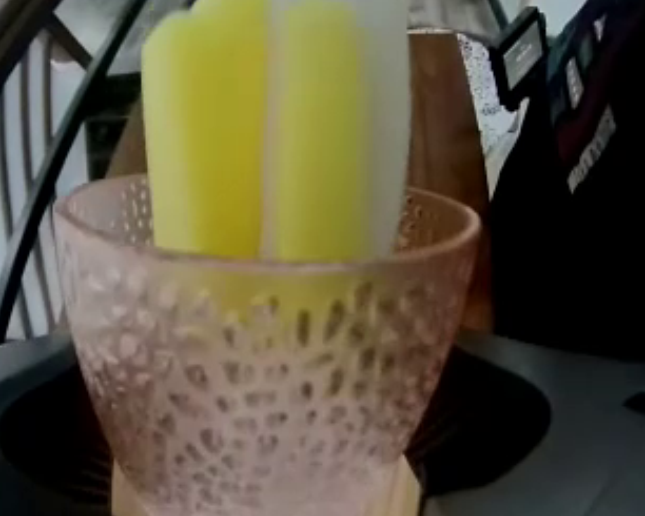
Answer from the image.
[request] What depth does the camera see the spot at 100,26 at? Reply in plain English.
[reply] The spot at 100,26 appears at a camera distance of 1742 millimetres.
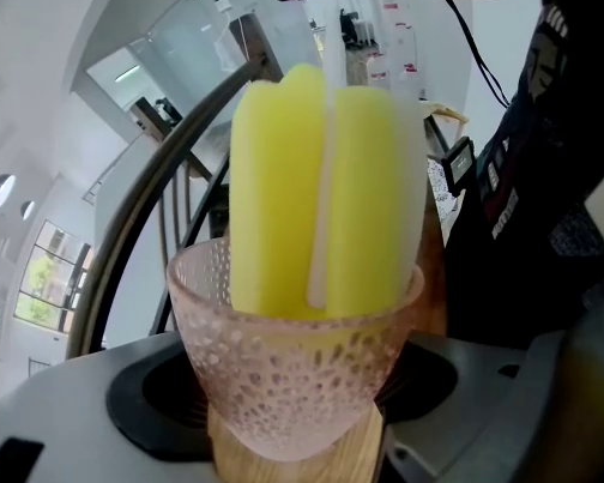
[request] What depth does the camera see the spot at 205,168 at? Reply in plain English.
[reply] The spot at 205,168 appears at a camera distance of 2122 millimetres.
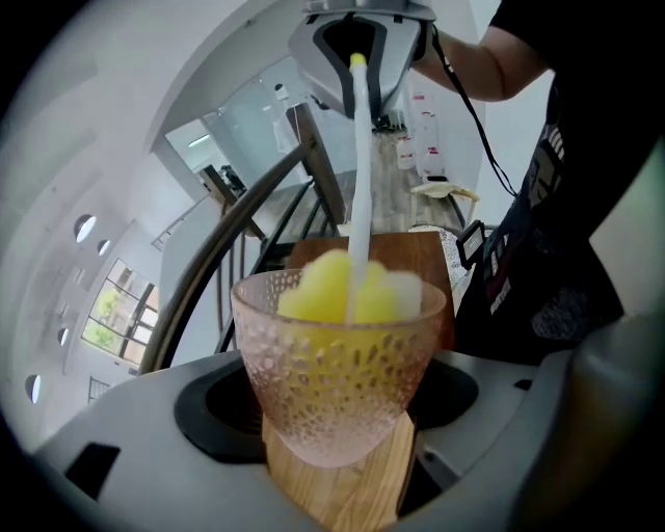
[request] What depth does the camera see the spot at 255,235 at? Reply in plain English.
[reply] The spot at 255,235 appears at a camera distance of 2297 millimetres.
